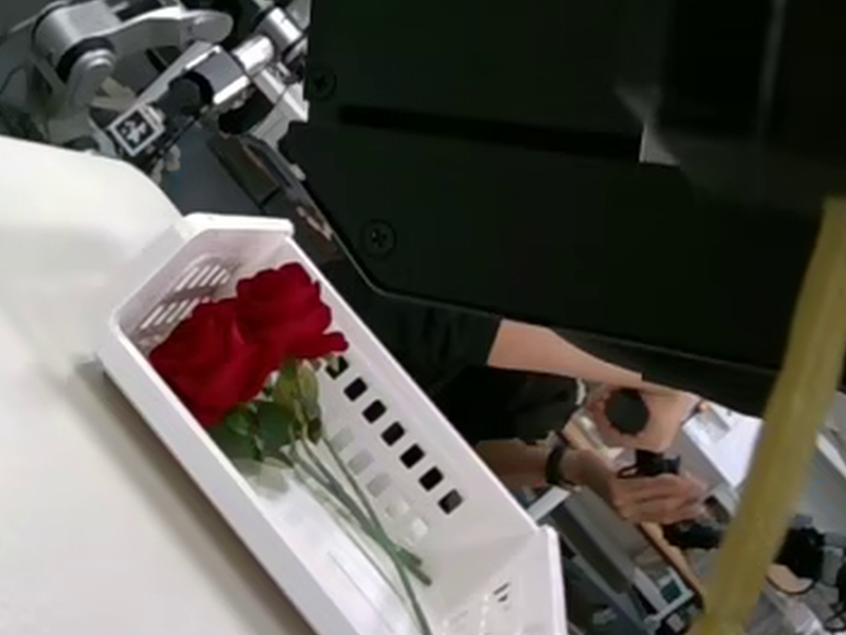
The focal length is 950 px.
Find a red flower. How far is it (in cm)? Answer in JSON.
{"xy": [287, 313], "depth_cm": 69.5}
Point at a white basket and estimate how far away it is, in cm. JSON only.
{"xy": [489, 571], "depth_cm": 78.4}
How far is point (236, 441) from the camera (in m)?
0.68
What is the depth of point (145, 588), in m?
0.49
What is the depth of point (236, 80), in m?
2.15
